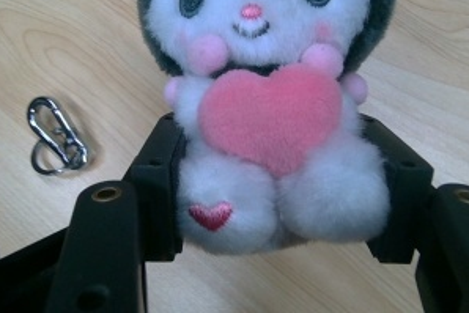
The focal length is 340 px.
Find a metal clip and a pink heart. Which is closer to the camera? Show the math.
Metal clip: at (62, 140), depth ≈ 19.4 cm
Pink heart: at (268, 117), depth ≈ 7.7 cm
Depths: 7.7 < 19.4
Answer: pink heart
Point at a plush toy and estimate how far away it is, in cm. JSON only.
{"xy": [266, 7], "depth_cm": 8.4}
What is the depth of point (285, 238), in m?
0.08
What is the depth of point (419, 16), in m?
0.20
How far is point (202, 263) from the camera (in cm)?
17.6
